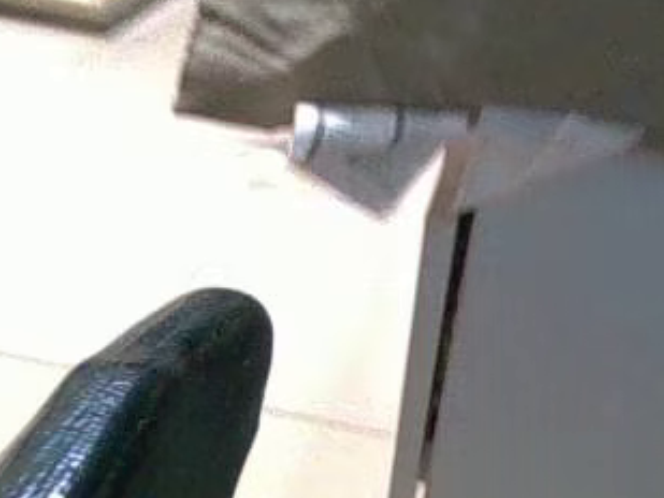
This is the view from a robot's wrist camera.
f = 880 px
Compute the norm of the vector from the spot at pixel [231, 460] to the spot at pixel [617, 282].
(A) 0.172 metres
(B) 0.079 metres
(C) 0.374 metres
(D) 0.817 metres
C
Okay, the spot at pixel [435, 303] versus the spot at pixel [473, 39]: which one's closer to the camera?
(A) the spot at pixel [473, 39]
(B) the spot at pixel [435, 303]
A
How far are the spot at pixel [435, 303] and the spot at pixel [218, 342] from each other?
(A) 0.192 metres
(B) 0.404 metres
B
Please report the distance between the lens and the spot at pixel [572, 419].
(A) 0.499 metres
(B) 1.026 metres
A
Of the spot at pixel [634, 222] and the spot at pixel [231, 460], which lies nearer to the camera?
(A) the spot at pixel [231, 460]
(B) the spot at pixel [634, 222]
A
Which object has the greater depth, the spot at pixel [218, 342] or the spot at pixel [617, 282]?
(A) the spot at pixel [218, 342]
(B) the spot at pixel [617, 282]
B
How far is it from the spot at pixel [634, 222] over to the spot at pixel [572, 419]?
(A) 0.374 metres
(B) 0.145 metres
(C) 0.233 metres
B
